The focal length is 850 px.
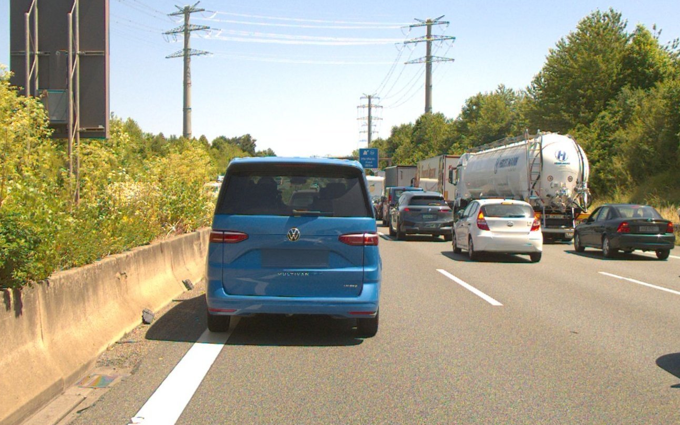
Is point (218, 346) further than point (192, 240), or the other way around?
point (192, 240)

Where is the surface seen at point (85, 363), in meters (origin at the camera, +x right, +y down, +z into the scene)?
(-2.19, 1.23, 7.25)

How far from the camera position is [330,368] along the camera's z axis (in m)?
8.19

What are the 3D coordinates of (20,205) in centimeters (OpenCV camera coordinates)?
(-260, -5, 685)

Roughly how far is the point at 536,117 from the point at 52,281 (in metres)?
69.3

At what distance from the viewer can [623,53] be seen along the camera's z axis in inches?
2531

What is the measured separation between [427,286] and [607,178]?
46429 mm

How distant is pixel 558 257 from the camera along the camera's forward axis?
22134mm

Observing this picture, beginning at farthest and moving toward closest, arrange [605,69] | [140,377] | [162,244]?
[605,69], [162,244], [140,377]

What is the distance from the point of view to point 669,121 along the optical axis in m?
48.9

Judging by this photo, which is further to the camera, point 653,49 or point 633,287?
point 653,49

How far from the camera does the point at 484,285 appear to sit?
49.1 feet

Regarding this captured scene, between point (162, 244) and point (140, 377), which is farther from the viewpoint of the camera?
point (162, 244)

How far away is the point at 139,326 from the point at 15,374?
3501 millimetres

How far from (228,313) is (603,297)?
7120mm

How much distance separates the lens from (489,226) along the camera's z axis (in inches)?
806

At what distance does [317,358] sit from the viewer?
8.08 metres

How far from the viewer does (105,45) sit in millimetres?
10816

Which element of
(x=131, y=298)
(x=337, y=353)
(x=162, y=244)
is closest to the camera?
(x=337, y=353)

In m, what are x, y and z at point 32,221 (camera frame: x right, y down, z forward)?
(-2.48, 0.07, 6.78)

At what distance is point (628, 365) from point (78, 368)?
4.87 meters

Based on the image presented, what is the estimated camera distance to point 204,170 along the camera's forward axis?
1880 cm

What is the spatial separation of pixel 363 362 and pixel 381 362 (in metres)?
0.19
